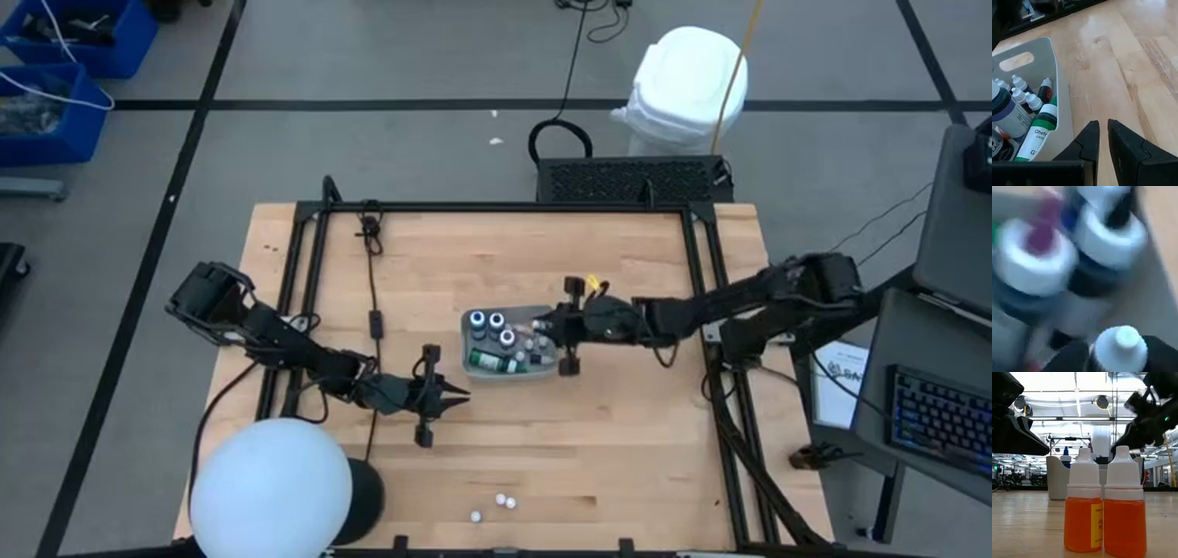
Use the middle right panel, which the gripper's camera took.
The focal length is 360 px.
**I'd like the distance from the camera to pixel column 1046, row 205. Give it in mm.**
around 123 millimetres

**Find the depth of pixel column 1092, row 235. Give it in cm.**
around 15.8 centimetres

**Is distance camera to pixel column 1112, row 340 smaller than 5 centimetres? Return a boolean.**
false

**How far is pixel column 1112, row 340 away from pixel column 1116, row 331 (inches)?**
around 0.1 inches

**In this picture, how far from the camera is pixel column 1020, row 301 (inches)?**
around 5.7 inches

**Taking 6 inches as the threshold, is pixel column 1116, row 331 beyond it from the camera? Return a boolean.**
false

